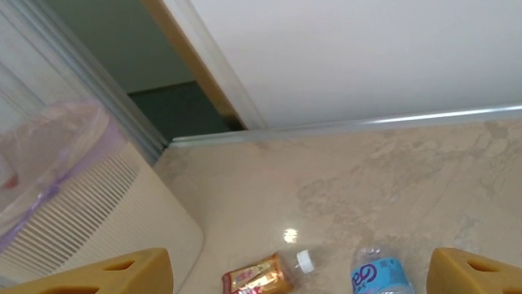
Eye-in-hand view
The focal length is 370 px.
Suppose this picture is shown in an ordinary, unmirrored preview. Does the red-gold bottle near (254, 280) appear on the left or right side of the blue-labelled bottle near (382, 280)? left
To wedge a folded napkin into the gap between the red-gold bottle near (254, 280) and the blue-labelled bottle near (382, 280), which side of the red-gold bottle near (254, 280) should it go against, from the camera's view: right or left? right
